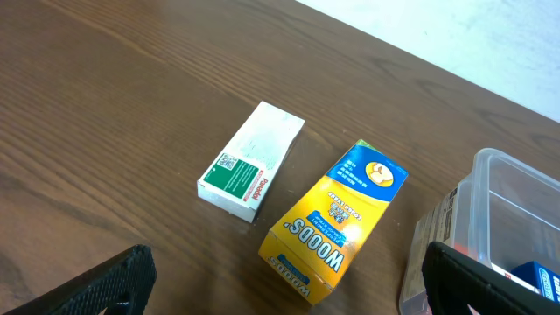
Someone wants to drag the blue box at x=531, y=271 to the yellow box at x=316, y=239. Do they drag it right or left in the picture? Left.
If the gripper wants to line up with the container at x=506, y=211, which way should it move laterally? Right.
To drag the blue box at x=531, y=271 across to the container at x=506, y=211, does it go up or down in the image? Up.
